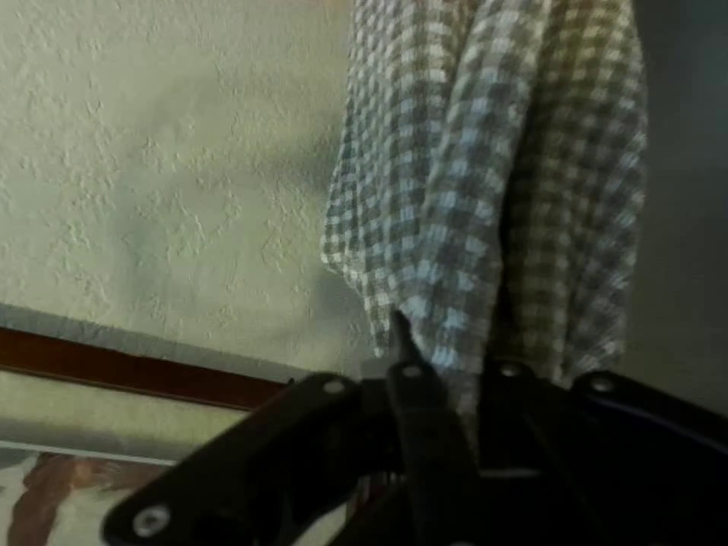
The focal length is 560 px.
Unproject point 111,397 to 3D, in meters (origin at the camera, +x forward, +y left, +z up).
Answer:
(0.294, 0.137, -0.068)

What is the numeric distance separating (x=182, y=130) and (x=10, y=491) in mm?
220

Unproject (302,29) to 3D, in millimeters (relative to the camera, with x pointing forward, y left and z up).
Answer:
(410, 46, 180)

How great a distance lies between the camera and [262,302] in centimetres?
33.9

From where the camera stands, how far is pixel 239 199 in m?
0.351

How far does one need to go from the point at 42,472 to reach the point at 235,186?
0.631 ft

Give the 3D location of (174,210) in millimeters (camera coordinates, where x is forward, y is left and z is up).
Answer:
(328, 114, 38)

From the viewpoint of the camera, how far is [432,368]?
133 millimetres

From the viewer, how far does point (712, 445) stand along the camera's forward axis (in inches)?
4.10

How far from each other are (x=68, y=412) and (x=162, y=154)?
15.7cm

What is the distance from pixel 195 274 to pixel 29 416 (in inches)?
4.45

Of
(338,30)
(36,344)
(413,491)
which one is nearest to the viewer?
(413,491)

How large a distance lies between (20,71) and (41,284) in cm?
12.5

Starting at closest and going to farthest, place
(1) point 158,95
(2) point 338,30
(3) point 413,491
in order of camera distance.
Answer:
1. (3) point 413,491
2. (1) point 158,95
3. (2) point 338,30

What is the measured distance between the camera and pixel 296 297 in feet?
1.163

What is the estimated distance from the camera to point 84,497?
27.4 centimetres

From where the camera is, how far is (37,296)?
11.13 inches

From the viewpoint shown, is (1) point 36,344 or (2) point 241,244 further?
(2) point 241,244

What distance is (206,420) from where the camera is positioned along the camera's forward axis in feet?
1.036

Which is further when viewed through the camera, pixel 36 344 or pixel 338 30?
pixel 338 30

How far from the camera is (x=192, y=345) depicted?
0.314m

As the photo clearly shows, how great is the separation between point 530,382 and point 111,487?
0.800ft

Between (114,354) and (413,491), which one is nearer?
(413,491)
